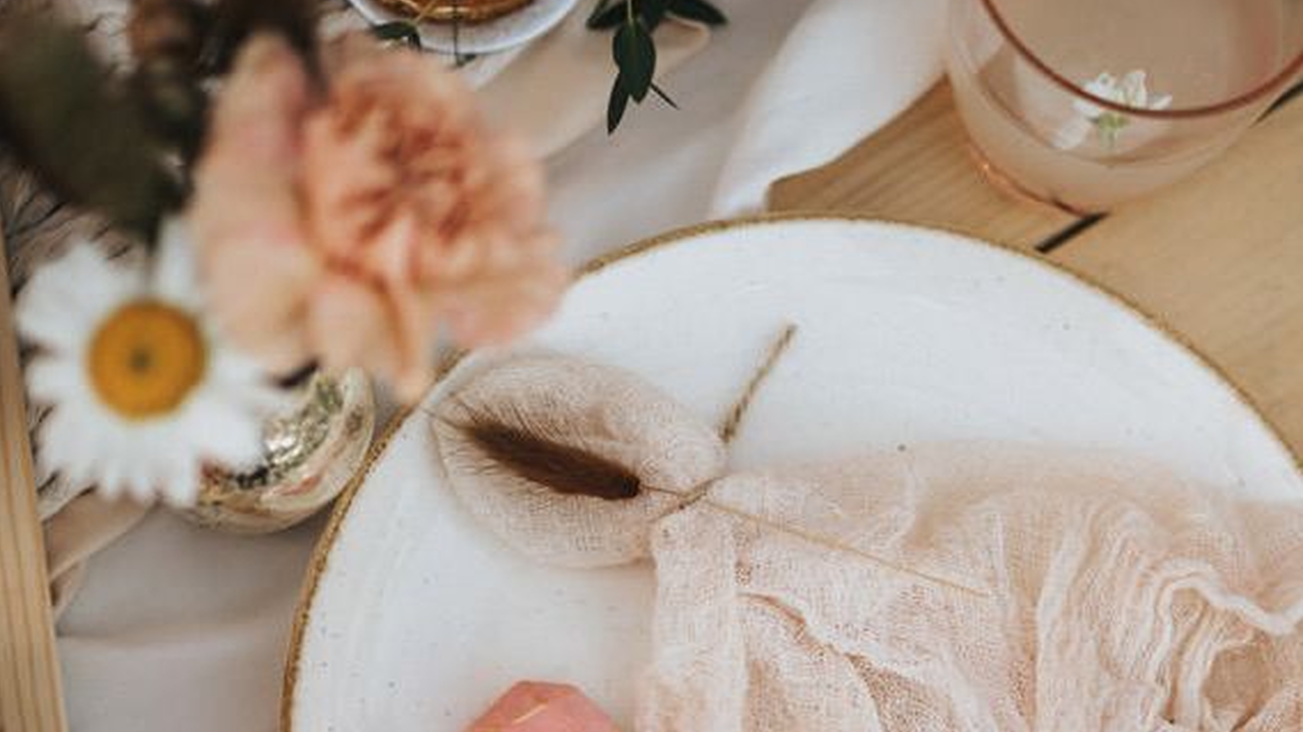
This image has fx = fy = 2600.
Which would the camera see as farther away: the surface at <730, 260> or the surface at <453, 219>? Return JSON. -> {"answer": "surface at <730, 260>"}
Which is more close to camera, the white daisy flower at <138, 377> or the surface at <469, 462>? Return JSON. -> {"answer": "white daisy flower at <138, 377>"}
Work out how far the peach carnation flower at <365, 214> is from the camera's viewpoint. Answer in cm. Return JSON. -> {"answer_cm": 44.0}
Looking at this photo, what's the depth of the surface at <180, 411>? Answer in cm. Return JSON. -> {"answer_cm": 47.2}
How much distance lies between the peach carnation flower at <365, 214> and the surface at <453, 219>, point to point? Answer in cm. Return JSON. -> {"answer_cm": 1.5}
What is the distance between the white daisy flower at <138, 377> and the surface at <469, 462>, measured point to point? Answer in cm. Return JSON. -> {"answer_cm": 17.3}
